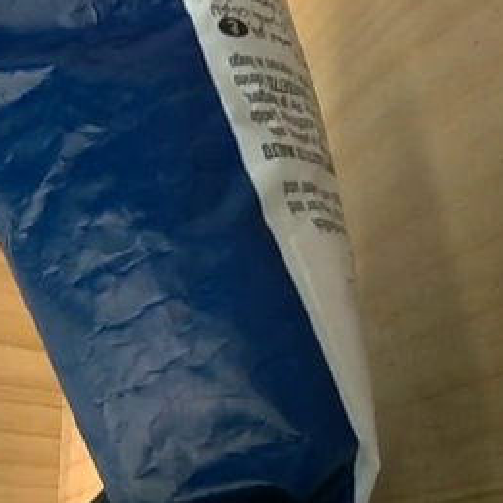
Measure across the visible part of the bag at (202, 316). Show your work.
Real size: about 3.5 cm
Endpoints: (53, 363), (350, 270)
Size in the image = sqrt((350 - 53)^2 + (363 - 270)^2) = 311 px
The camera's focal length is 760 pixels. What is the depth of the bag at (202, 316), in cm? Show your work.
Depth = focal length * real size / size in the image = 760 * 3.5 / 311 = 8.6 cm
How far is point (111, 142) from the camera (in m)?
0.082
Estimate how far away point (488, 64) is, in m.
0.159
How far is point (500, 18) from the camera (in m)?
0.157
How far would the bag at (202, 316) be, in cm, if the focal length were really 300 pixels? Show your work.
Depth = focal length * real size / size in the image = 300 * 3.5 / 311 = 3.4 cm
